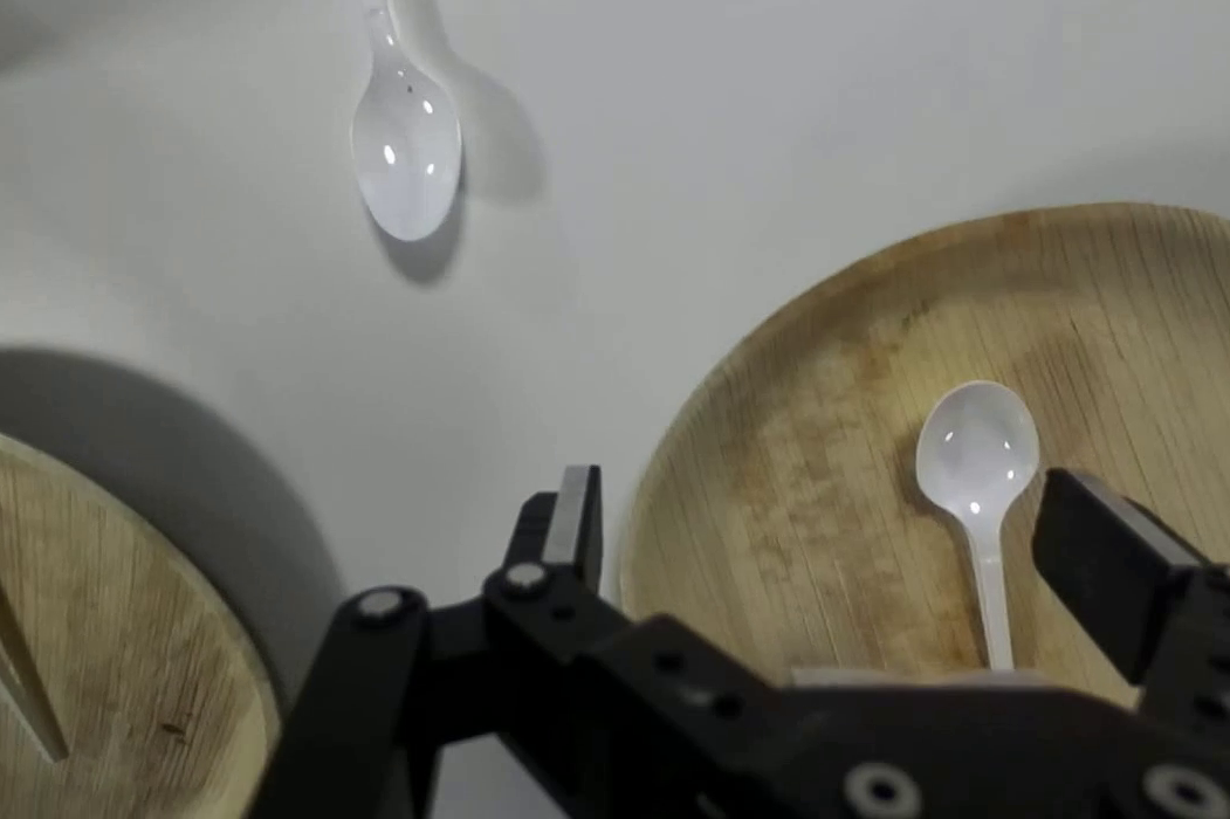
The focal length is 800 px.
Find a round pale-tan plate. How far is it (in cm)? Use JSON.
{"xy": [1202, 370], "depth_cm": 25.4}
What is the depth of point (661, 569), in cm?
27.9
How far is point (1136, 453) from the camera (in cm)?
26.7
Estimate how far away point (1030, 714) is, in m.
0.082
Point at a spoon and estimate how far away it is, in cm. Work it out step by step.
Pixel: (406, 126)
Edges: (357, 108), (454, 108)
Size in pixels = 454 - 357 = 97 px
Actual size ≈ 3.2 cm
Depth = focal length × actual size / size in pixels = 800 × 3.2 / 97 = 26.4 cm
